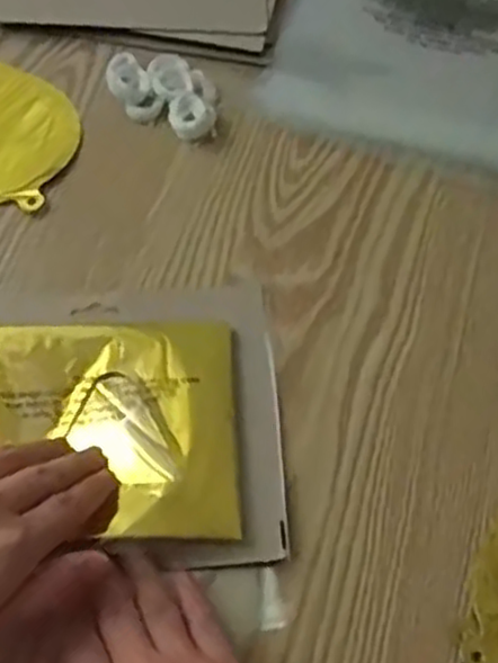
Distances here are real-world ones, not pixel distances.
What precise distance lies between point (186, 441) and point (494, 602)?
0.563 ft

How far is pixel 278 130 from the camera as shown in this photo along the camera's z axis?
0.541 m

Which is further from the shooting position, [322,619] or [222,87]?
[222,87]

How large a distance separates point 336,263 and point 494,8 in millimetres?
255

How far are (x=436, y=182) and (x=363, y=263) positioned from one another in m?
0.083

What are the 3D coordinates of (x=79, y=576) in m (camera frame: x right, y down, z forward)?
(-0.074, 0.107, 0.341)

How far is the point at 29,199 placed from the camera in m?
0.502

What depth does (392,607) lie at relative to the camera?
1.245 ft

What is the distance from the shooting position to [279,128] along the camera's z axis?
54.1 cm

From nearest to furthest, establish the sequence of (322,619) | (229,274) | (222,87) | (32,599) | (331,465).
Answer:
1. (32,599)
2. (322,619)
3. (331,465)
4. (229,274)
5. (222,87)

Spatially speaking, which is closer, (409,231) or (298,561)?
(298,561)

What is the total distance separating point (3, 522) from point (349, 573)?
168 millimetres

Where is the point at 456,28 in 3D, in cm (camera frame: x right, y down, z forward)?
(14.8, -21.5, 58.7)

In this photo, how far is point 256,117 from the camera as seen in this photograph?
1.791ft

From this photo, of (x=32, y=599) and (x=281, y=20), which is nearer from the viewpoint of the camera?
(x=32, y=599)

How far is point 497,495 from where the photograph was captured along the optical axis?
0.408 meters

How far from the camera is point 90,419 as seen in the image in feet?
1.387

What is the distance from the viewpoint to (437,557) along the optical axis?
392mm

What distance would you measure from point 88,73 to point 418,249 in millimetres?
258

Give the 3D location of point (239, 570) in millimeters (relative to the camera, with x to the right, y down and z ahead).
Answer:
(-5, 117, 382)

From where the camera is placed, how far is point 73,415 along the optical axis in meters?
0.422

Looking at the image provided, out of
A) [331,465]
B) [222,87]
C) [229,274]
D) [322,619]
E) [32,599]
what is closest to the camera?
[32,599]

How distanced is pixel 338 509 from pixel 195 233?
19.4cm
